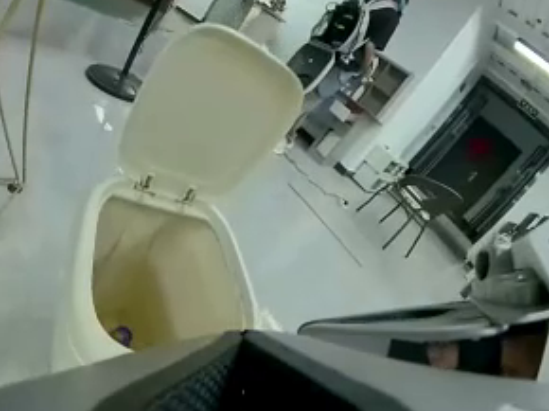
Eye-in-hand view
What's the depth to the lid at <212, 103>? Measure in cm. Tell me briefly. The depth of the lid at <212, 103> is 32.8 centimetres.
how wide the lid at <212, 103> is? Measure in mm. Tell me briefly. The lid at <212, 103> has a width of 182 millimetres.
